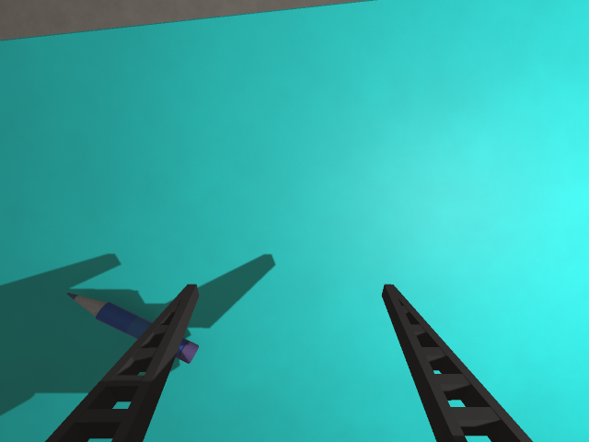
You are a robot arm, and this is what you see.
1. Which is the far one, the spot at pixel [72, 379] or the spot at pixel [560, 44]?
spot at pixel [72, 379]
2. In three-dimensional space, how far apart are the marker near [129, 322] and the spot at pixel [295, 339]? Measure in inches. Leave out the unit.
5.1
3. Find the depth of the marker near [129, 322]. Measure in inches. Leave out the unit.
7.8
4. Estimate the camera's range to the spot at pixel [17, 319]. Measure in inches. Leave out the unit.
8.3
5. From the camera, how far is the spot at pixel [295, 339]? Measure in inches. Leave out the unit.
8.4
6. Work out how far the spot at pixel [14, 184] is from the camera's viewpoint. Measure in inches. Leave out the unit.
7.7
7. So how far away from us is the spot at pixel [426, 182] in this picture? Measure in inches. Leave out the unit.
7.8
